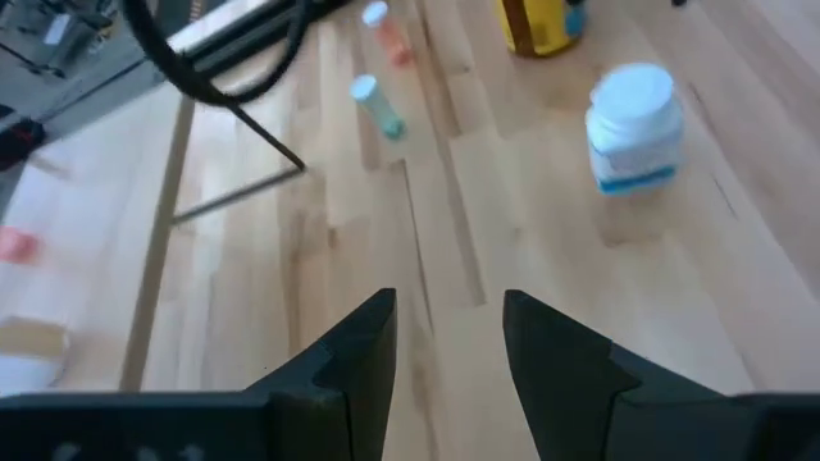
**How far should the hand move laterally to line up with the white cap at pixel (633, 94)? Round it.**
Right by 11 centimeters

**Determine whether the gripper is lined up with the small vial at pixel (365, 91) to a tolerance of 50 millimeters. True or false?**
False

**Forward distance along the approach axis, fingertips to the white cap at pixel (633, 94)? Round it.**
14 centimeters

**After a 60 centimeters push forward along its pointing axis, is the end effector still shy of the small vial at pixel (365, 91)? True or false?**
False

